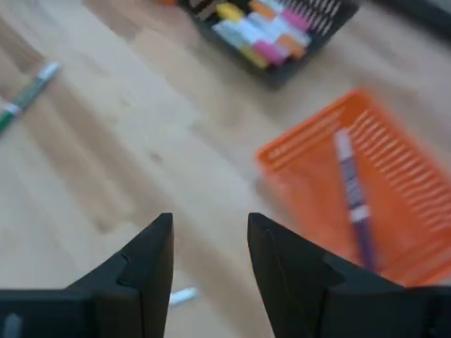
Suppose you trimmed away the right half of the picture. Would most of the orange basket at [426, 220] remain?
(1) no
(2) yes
(1) no

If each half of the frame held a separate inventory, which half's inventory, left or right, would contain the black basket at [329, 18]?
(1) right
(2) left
(1) right

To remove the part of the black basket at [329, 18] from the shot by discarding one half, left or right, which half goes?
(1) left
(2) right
(2) right

